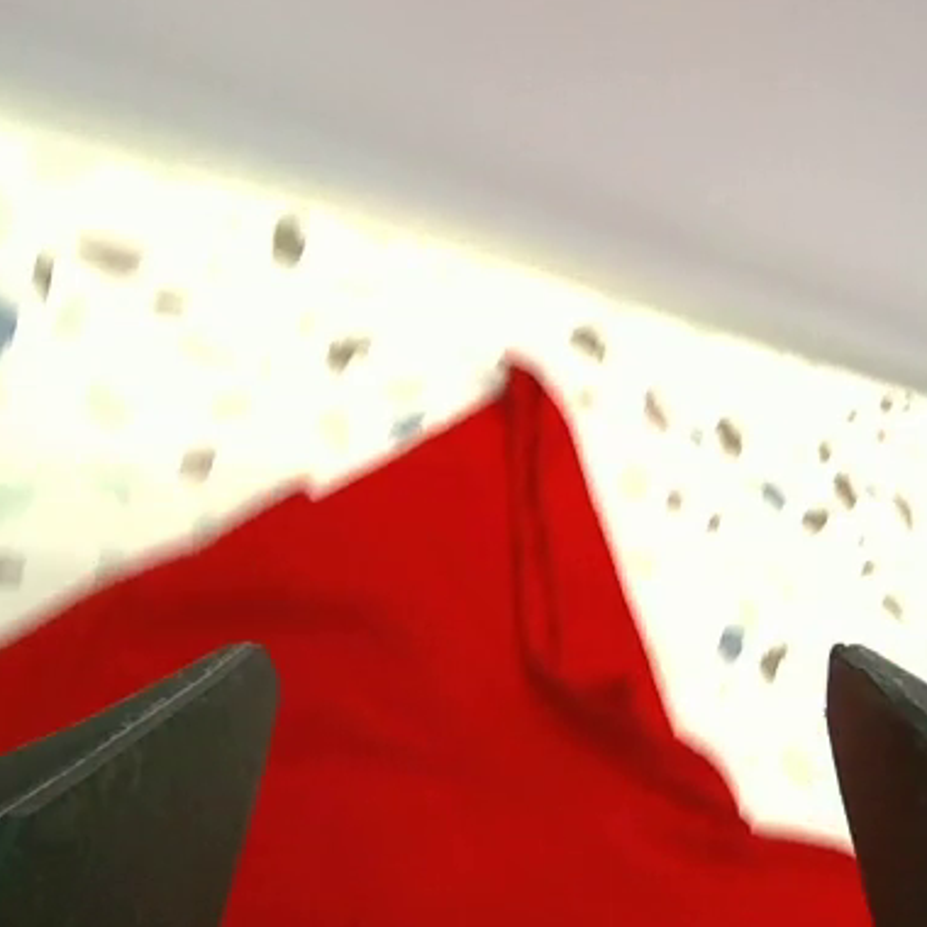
- finger-to-bright red soft cloth t-shirt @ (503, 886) gap: 17 cm
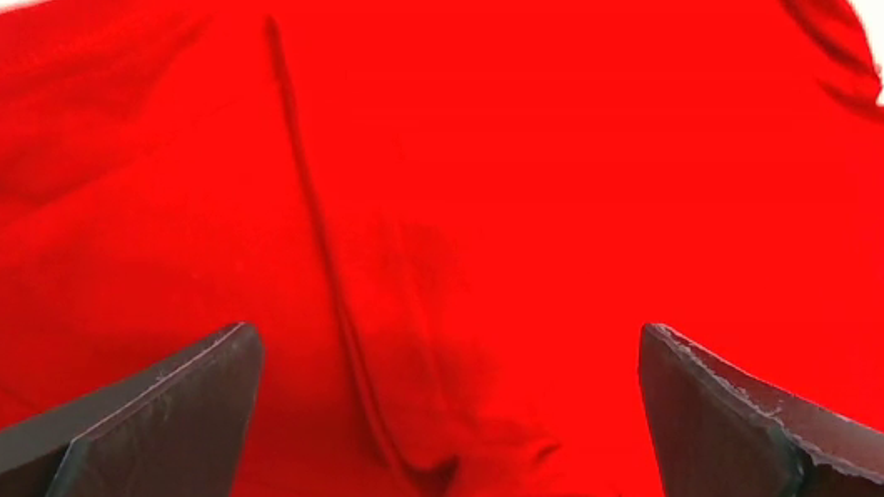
- finger-to-red cloth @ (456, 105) gap: 10 cm
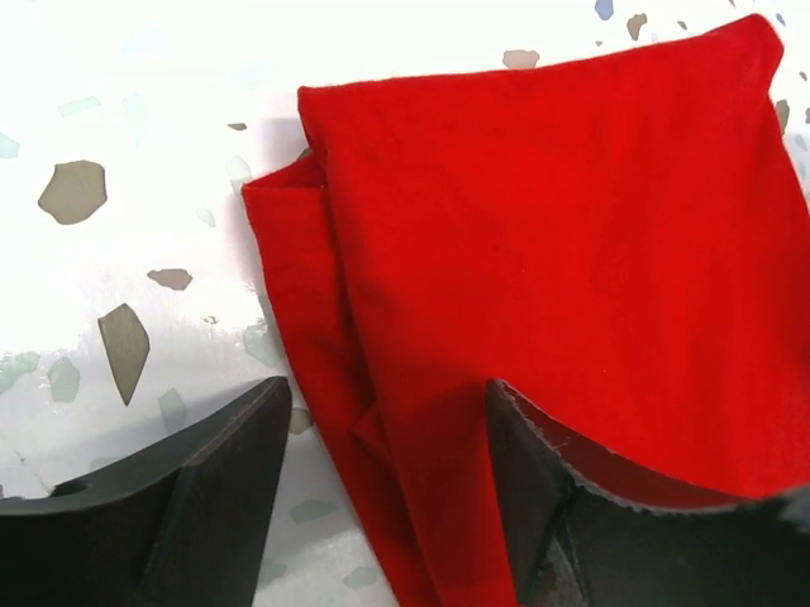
- finger-to-red cloth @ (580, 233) gap: 9 cm
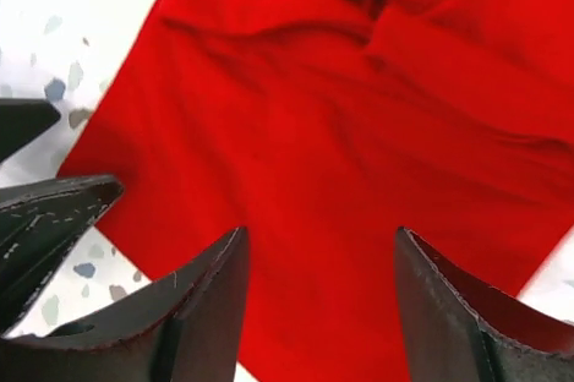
- finger-to-red cloth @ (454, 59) gap: 8 cm
